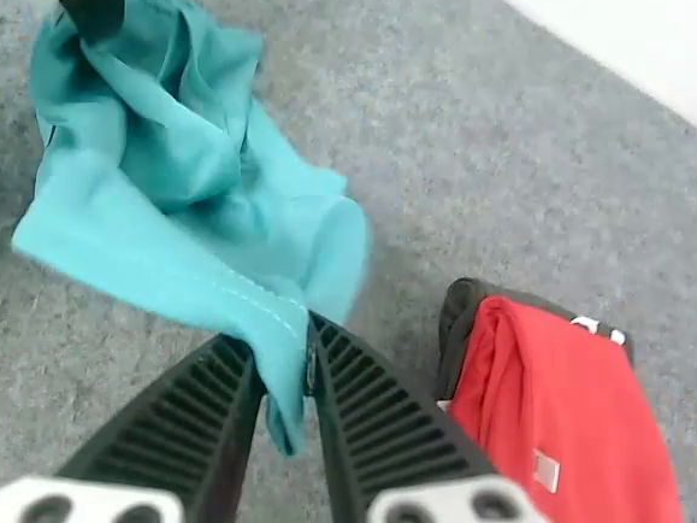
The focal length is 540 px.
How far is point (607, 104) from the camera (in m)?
0.47
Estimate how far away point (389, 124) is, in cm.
37.6
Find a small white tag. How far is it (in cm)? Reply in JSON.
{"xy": [544, 465], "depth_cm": 25.8}
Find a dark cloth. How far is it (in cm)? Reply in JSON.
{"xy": [465, 297], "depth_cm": 31.5}
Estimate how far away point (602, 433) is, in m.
0.30
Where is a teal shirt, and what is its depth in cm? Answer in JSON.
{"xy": [176, 203], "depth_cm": 26.0}
